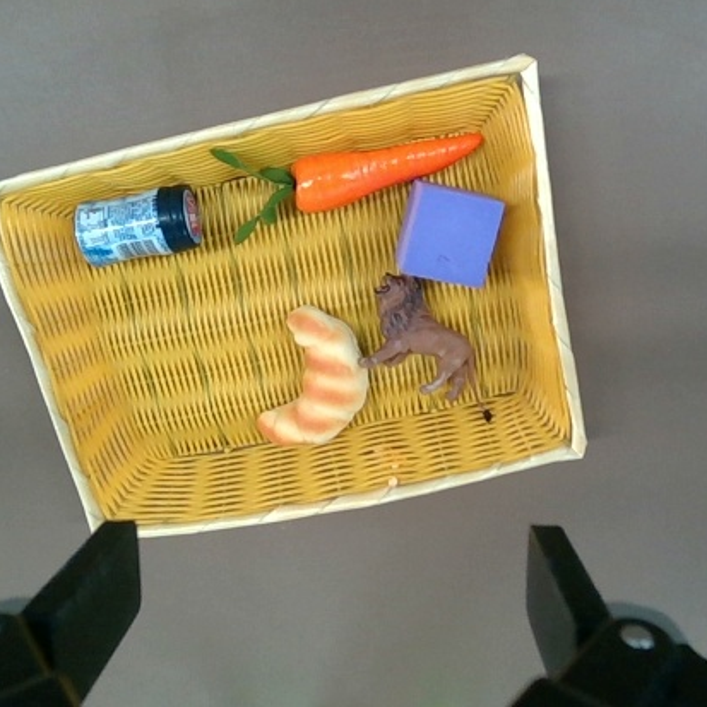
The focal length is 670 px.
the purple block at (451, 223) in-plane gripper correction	Right 6 cm / up 8 cm
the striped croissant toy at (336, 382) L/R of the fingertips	Left
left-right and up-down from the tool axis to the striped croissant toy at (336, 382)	Left 2 cm / down 4 cm
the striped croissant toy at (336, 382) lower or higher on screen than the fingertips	Higher
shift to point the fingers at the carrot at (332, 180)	Left 2 cm / up 11 cm
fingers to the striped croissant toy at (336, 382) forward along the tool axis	34 cm
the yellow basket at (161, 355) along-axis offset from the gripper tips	38 cm
